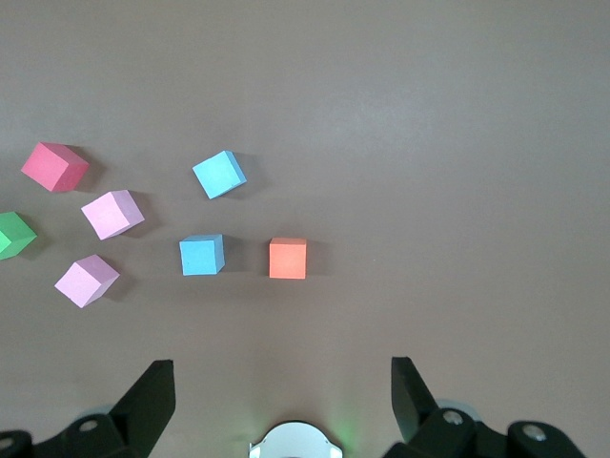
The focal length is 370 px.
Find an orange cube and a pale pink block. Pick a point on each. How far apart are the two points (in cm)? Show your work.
Orange cube: pixel (287, 252), depth ≈ 62.3 cm
Pale pink block: pixel (112, 212), depth ≈ 61.5 cm
Gap in the image plane ≈ 30.0 cm
Depth gap = 62.3 − 61.5 = 0.8 cm
Distance = √(gap in the image plane² + depth gap²) = √(30.0² + 0.8²) = 30.0 cm
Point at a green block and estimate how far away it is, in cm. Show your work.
Position in the image: (17, 236)
Opposite edges: (18, 215), (18, 254)
Apparent size = 254 − 215 = 39 px
True size ≈ 7.2 cm
Depth = focal length × true size ÷ apparent size = 370 × 7.2 ÷ 39 = 68.3 cm
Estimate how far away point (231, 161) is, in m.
0.604
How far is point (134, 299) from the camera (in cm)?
70.5
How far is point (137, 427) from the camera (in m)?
0.117
